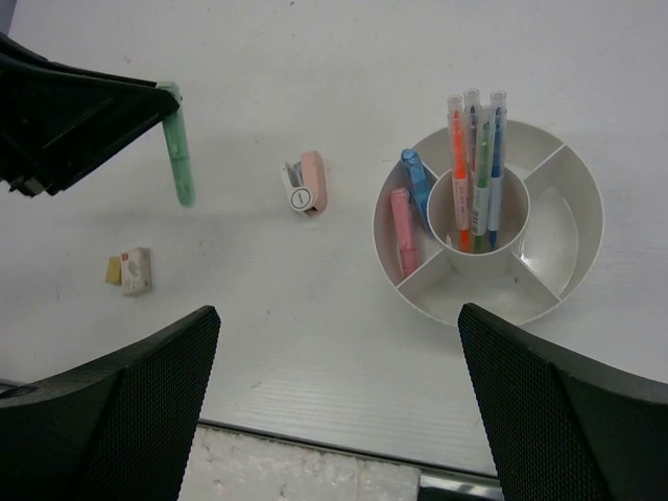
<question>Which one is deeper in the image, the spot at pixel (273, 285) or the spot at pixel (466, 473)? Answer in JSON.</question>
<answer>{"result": "spot at pixel (273, 285)"}</answer>
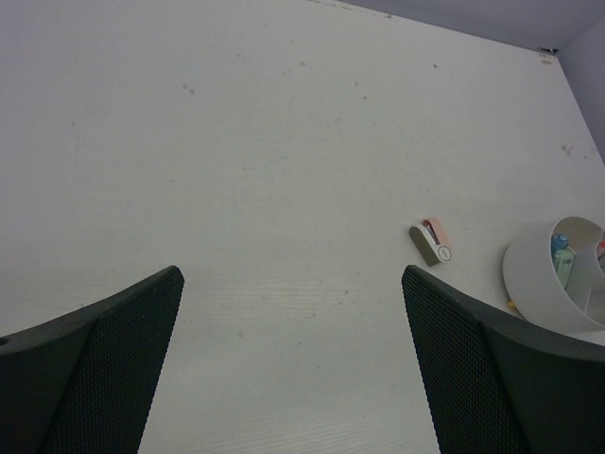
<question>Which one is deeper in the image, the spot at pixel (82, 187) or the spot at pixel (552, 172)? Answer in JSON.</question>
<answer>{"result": "spot at pixel (552, 172)"}</answer>
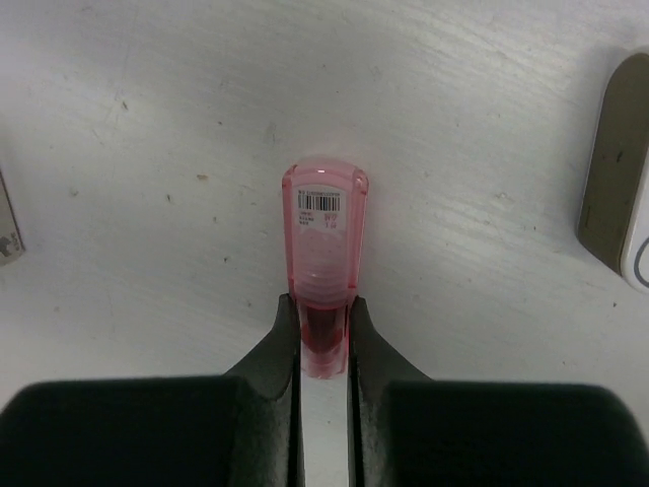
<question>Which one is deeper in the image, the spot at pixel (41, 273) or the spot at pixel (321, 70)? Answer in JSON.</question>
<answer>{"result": "spot at pixel (41, 273)"}</answer>
